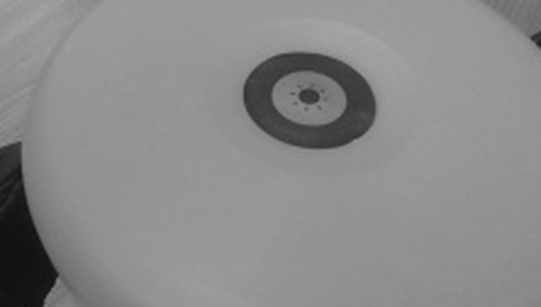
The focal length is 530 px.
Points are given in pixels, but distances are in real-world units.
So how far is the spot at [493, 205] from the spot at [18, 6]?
0.27 m
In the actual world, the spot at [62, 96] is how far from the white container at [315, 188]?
0.03 m
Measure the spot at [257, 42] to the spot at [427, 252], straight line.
0.03 m
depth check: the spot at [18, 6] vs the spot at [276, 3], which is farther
the spot at [18, 6]
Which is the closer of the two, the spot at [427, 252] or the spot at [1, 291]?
the spot at [427, 252]
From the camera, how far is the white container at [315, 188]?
0.05 m
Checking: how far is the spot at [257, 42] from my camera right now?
0.07 m
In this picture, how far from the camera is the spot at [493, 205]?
0.06 m
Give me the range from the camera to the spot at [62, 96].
0.06 m
